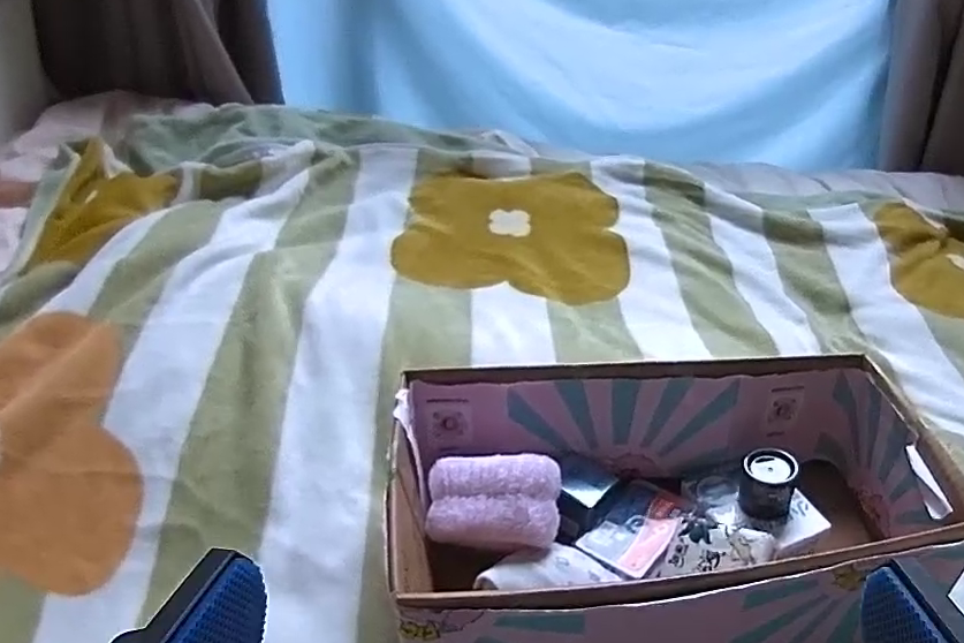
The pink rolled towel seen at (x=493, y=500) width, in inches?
2.9 inches.
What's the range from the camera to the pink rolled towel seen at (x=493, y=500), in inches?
15.5 inches.
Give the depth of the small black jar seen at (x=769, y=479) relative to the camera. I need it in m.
0.420 metres.
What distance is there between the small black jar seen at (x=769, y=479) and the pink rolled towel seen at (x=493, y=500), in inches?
6.6 inches.
